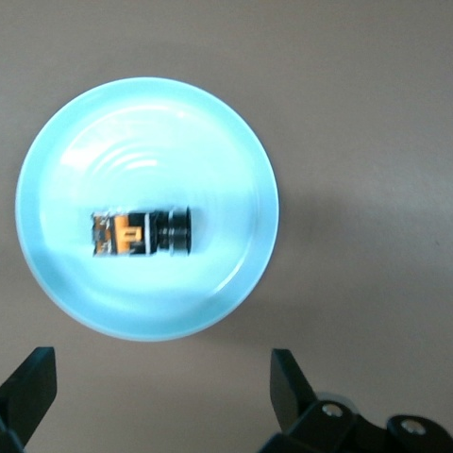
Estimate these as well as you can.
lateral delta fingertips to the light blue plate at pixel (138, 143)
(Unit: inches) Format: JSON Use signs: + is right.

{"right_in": -1.0}

